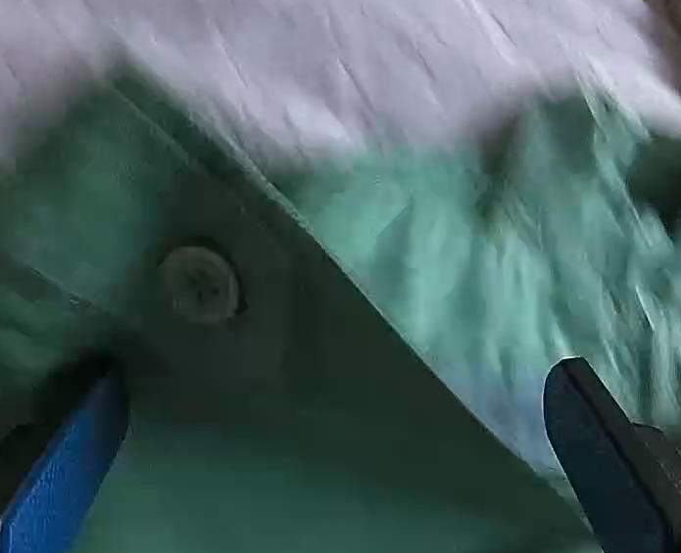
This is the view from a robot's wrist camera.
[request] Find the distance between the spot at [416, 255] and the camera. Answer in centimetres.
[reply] 20 centimetres
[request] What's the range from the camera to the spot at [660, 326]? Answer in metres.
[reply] 0.24 metres
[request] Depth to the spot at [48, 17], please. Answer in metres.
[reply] 0.17 metres
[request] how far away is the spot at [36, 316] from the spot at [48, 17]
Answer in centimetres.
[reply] 11 centimetres
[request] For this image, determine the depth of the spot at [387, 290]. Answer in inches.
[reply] 7 inches
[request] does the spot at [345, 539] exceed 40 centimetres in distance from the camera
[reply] No
